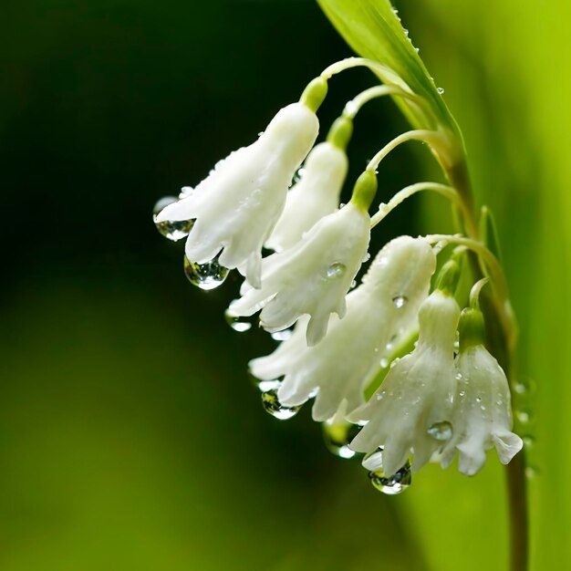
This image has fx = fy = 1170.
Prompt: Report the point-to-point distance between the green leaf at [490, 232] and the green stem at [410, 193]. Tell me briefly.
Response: About 0.3 in, straight-line.

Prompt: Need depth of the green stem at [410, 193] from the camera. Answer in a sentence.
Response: I'd say 3.5 in.

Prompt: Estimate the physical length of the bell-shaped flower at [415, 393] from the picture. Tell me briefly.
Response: close to 0.6 in

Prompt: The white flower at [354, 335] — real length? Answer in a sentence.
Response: That's around 0.7 in.

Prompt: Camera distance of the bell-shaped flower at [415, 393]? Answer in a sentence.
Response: Its depth is about 3.4 in.

